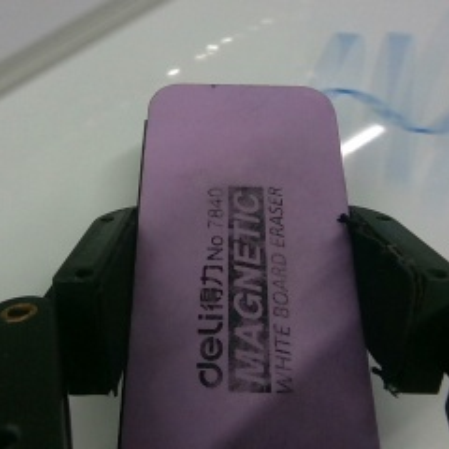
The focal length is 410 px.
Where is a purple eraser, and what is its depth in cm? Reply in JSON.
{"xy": [247, 378], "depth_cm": 7.5}
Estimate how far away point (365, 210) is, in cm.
9.0
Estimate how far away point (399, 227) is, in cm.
8.2
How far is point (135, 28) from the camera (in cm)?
16.6
